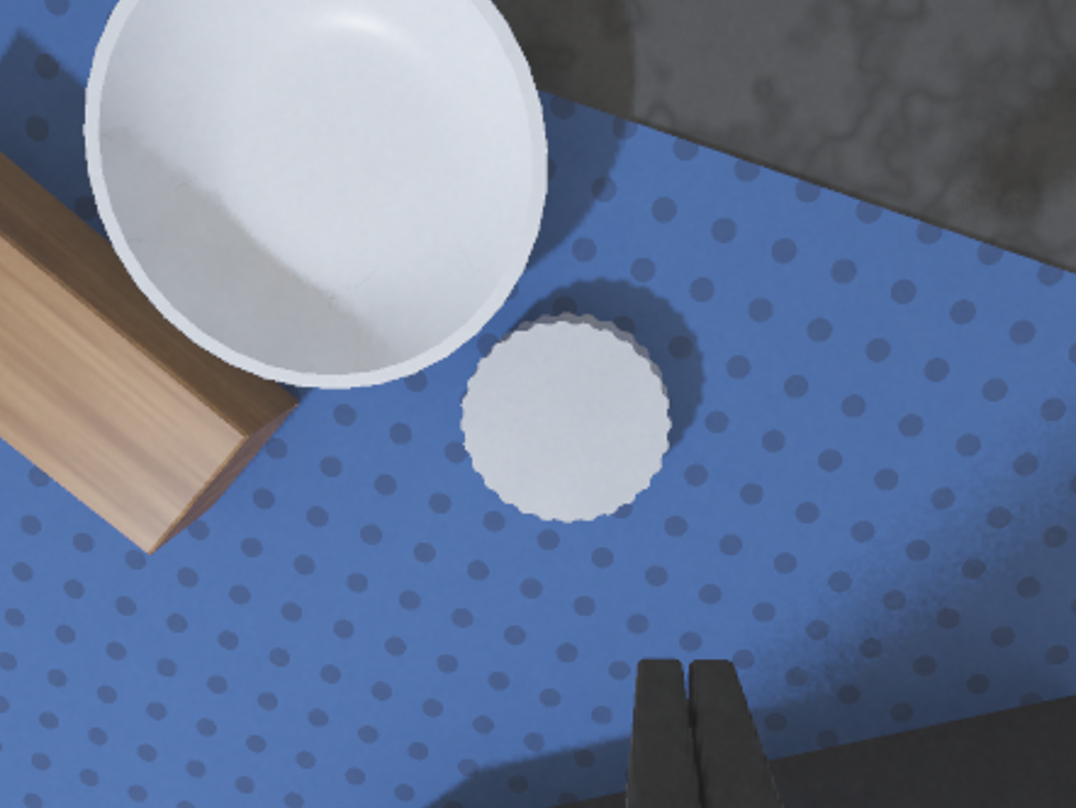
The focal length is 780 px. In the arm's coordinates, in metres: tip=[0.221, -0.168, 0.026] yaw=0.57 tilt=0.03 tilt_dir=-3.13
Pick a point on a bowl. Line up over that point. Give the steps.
Bowl: at (315, 144)
Spot straight below the gripper: (664, 467)
Offset right in the image ≈ -0.080 m
Offset up in the image ≈ 0.076 m
Image right, in the arm's axes = (cos(yaw), sin(yaw)) = (cos(0.57), sin(0.57)) = (0.842, 0.540)
Image up, in the arm's axes = (-sin(yaw), cos(yaw)) = (-0.540, 0.842)
Move = offset right × image right + offset up × image up = -0.080 × (0.842, 0.540) + 0.076 × (-0.540, 0.842) = (-0.108, 0.021) m
New position = tip + move = (0.221, -0.168) + (-0.108, 0.021) = (0.113, -0.147) m
Length of the move = √((-0.108)² + 0.021²) = 0.110 m
Lined up before the move (within 0.02 m)? 0.110 ≥ 0.02, so no
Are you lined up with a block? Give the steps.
Block: at (30, 324)
Spot straight below the gripper: (664, 467)
Offset right in the image ≈ -0.136 m
Offset up in the image ≈ 0.038 m
Image right, in the arm's axes = (cos(yaw), sin(yaw)) = (cos(0.57), sin(0.57)) = (0.842, 0.540)
Image up, in the arm's axes = (-sin(yaw), cos(yaw)) = (-0.540, 0.842)
Move = offset right × image right + offset up × image up = -0.136 × (0.842, 0.540) + 0.038 × (-0.540, 0.842) = (-0.135, -0.041) m
New position = tip + move = (0.221, -0.168) + (-0.135, -0.041) = (0.086, -0.209) m
Length of the move = √((-0.135)² + (-0.041)²) = 0.141 m
Lined up (within 0.02 m)? 0.141 ≥ 0.02, so no
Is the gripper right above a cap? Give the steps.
Cap: at (565, 417)
Spot straight below the gripper: (664, 467)
Offset right in the image ≈ -0.023 m
Offset up in the image ≈ 0.016 m
Image right, in the arm's axes = (cos(yaw), sin(yaw)) = (cos(0.57), sin(0.57)) = (0.842, 0.540)
Image up, in the arm's axes = (-sin(yaw), cos(yaw)) = (-0.540, 0.842)
Move = offset right × image right + offset up × image up = -0.023 × (0.842, 0.540) + 0.016 × (-0.540, 0.842) = (-0.028, 0.001) m
New position = tip + move = (0.221, -0.168) + (-0.028, 0.001) = (0.193, -0.167) m
Length of the move = √((-0.028)² + 0.001²) = 0.028 m
Lined up (within 0.02 m)? 0.028 ≥ 0.02, so no
